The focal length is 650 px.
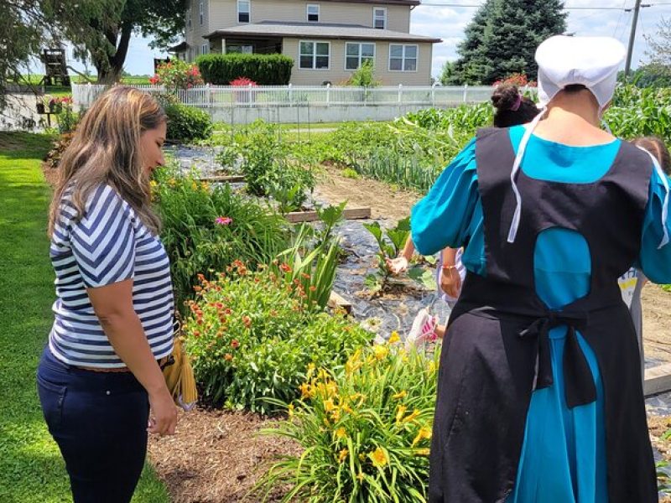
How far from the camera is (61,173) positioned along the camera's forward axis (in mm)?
2014

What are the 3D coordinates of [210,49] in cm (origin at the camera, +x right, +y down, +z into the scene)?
(-701, -1139, 3681)

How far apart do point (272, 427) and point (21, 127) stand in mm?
16261

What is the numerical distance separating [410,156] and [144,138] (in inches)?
354

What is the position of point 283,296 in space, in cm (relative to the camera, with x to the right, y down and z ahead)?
(-33, 28, 408)

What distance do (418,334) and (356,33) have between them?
34063 millimetres

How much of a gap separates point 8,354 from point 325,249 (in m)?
2.63

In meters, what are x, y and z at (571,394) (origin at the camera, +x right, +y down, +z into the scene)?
(0.62, 0.38, 1.73)

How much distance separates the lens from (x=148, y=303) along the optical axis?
2.05 metres

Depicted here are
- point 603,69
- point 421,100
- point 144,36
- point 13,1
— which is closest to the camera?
point 603,69

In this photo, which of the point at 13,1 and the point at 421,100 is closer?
the point at 13,1

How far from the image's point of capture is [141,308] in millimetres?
2033

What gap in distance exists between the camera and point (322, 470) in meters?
2.79

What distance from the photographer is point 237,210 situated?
5.60 m

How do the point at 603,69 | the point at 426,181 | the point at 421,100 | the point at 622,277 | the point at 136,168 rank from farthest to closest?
the point at 421,100 > the point at 426,181 > the point at 622,277 > the point at 136,168 > the point at 603,69

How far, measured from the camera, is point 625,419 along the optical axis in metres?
1.80

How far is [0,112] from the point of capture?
51.0 feet

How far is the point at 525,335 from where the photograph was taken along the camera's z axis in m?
1.71

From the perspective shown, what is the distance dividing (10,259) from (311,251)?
3.40 metres

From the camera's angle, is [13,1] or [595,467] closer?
[595,467]

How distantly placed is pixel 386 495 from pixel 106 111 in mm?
1756

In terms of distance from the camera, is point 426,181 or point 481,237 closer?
point 481,237

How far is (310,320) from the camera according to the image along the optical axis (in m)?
4.11
